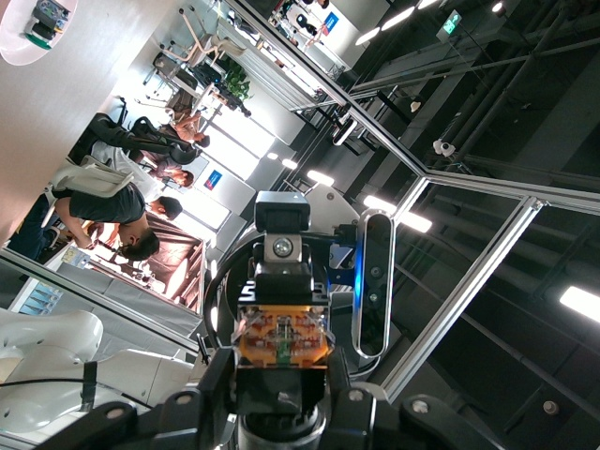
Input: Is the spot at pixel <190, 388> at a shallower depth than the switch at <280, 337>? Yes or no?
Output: Yes.
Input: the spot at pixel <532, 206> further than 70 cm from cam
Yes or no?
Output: Yes.
